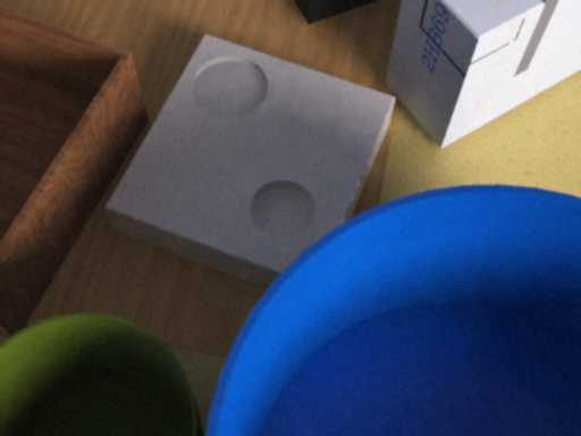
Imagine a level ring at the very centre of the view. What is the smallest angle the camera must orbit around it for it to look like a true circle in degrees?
approximately 27 deg
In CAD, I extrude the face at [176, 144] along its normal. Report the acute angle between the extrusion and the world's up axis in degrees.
approximately 0 deg
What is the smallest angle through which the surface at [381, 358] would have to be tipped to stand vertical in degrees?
approximately 90 deg
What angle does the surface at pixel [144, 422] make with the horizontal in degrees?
approximately 0 deg
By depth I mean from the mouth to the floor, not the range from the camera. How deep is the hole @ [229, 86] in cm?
approximately 0.3 centimeters
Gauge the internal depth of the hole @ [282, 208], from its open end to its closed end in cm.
approximately 0.6 centimeters
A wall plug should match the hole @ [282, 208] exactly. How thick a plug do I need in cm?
approximately 2.4 centimeters
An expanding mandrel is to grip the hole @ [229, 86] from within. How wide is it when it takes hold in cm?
approximately 3.1 centimeters
